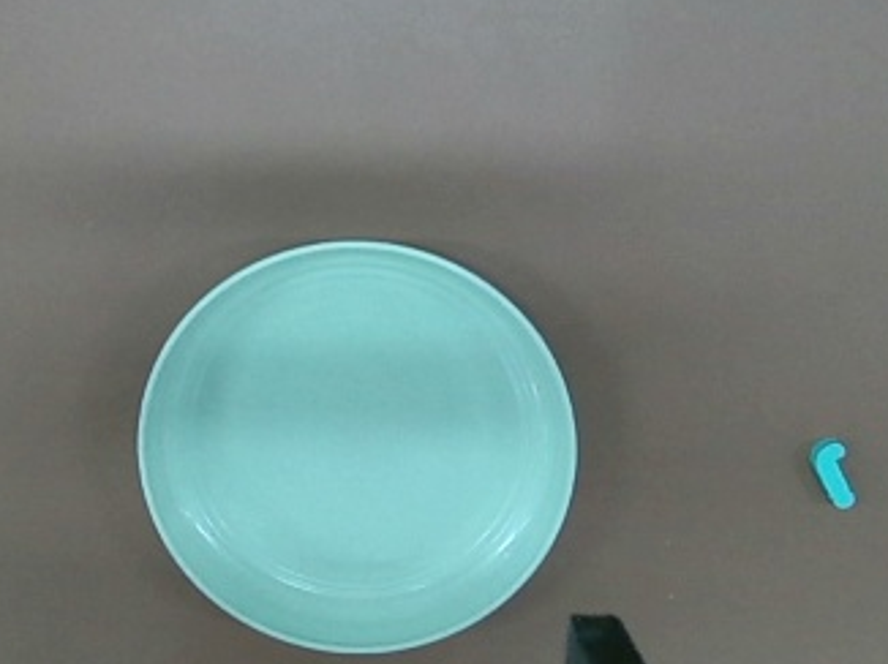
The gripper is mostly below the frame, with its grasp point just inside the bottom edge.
Input: How far forward is the green plate at x=360, y=425, measured from the fingertips along where the gripper points, in inches? Round it. Digits only.
Output: 13
Input: does the gripper need to shift left to line up with the green plate at x=360, y=425
Write 1 for yes and 0 for no.
Output: 0
